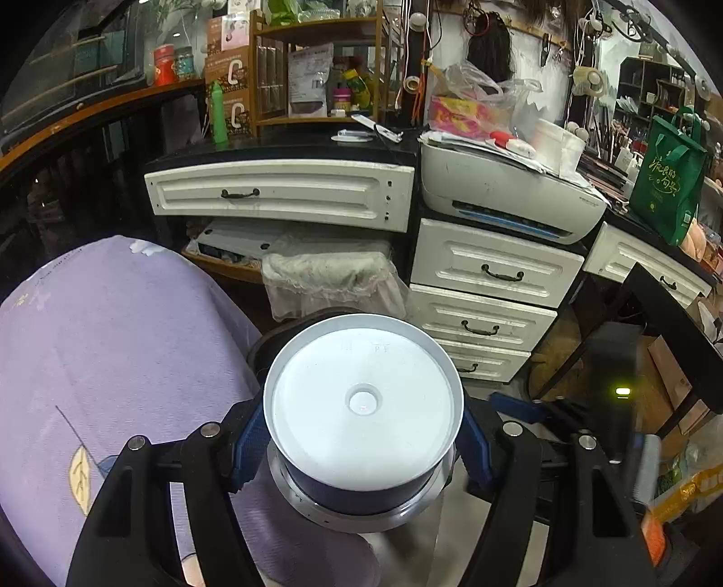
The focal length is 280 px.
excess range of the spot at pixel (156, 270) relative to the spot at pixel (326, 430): 6.3 inches
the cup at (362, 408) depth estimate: 3.1 inches
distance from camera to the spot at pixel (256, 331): 16.1 inches
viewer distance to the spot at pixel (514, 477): 2.1 inches
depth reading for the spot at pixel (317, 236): 29.6 inches
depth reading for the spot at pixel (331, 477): 2.5 inches
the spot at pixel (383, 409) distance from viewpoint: 3.1 inches
